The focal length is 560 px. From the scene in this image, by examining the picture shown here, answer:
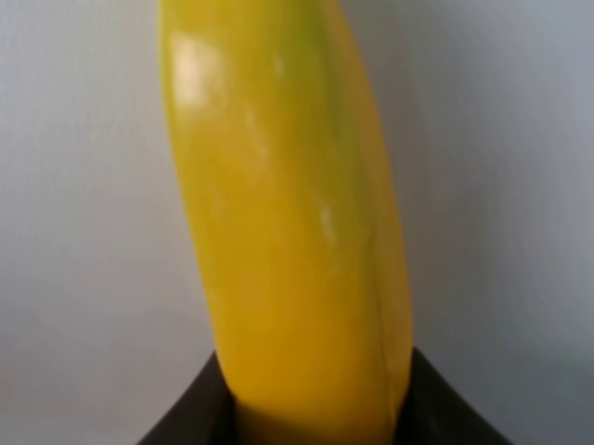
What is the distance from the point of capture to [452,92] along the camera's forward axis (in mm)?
117

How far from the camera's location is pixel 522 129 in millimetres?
123

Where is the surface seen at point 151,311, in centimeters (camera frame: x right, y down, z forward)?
(-3.5, 2.1, 13.4)

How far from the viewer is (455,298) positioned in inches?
5.45

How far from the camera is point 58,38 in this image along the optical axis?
0.109 m

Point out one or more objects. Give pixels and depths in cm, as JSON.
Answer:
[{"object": "yellow skin", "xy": [288, 232], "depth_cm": 7.8}]

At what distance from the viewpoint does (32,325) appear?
0.135 m

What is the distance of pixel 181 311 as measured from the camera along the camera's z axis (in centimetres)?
13.4

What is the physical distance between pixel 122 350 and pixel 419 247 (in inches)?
2.98

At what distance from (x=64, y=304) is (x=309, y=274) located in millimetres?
78

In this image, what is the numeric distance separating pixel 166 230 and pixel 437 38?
7.0 centimetres

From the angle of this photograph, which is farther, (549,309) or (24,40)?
(549,309)

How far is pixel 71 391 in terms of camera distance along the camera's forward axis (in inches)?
5.60

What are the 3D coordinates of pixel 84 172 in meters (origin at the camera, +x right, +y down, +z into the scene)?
(-0.045, -0.011, 0.120)

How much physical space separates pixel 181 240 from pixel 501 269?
0.076 meters

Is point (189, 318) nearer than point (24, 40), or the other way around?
point (24, 40)

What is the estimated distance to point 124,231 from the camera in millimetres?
125
